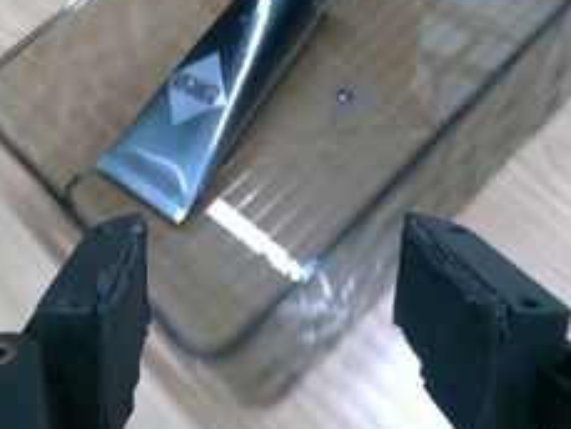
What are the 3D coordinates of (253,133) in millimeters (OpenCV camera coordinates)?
(-16, -39, 260)

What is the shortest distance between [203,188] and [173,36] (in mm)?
86

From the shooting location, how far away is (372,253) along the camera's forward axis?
0.554 feet

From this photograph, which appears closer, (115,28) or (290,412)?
(290,412)

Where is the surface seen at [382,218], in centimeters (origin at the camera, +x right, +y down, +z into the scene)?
(2.6, 0.1, 15.4)

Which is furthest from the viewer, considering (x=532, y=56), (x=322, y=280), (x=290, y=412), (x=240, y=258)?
(x=240, y=258)

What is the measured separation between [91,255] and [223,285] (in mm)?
144

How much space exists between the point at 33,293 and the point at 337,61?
0.602 feet

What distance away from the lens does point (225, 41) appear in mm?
251

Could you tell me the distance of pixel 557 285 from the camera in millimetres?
205

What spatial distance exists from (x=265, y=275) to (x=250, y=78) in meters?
0.090

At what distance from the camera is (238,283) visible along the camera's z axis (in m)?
0.224

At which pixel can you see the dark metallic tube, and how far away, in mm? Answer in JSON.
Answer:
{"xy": [228, 76], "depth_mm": 245}

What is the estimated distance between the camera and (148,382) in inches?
8.28

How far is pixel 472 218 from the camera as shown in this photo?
223 millimetres

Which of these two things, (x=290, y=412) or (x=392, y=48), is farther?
(x=392, y=48)

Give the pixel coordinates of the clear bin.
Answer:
(497, 86)

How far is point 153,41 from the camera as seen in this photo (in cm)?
26.3

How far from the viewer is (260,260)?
0.228m
